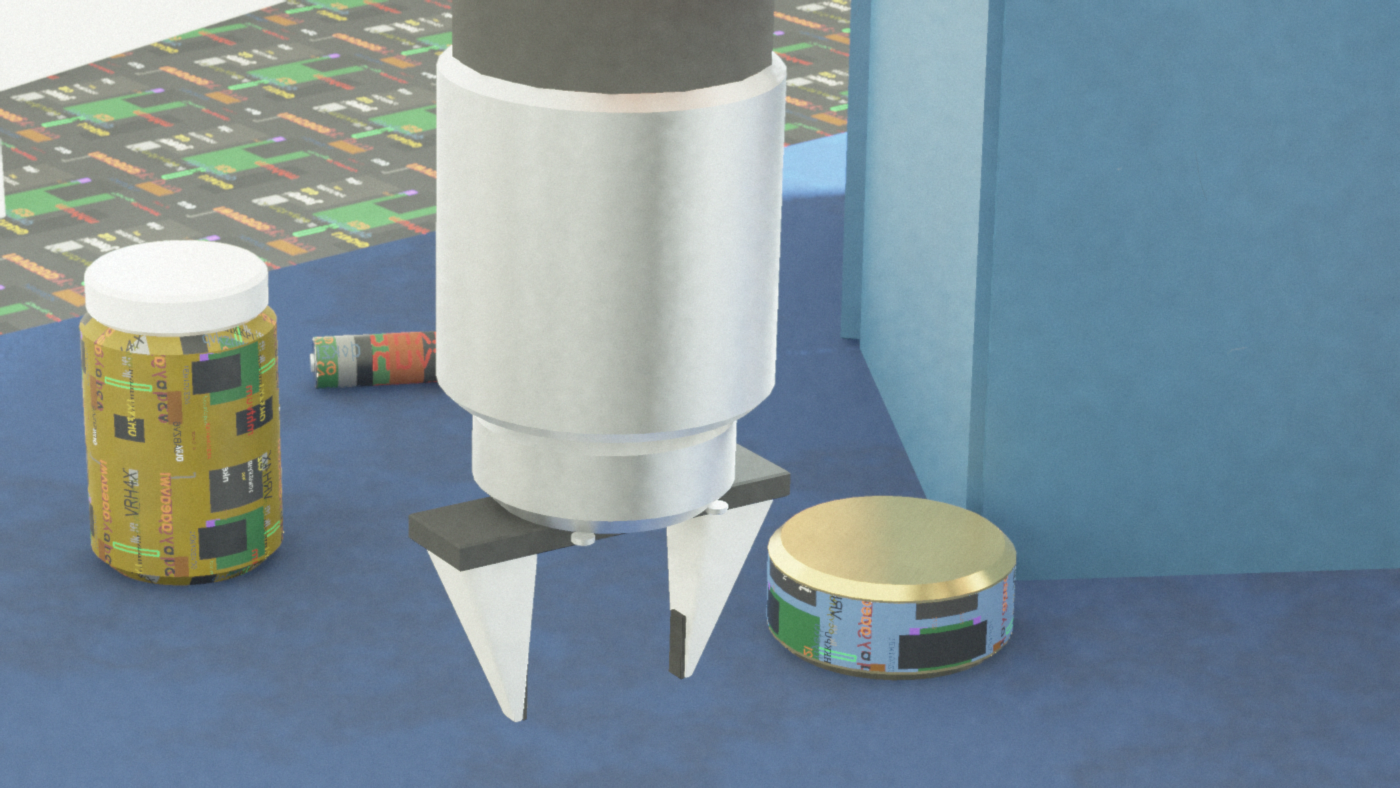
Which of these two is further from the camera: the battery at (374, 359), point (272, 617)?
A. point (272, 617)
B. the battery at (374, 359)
B
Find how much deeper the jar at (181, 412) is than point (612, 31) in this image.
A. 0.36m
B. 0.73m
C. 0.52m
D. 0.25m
C
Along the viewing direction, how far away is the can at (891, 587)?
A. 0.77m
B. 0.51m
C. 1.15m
C
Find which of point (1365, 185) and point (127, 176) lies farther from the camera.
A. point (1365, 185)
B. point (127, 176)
B
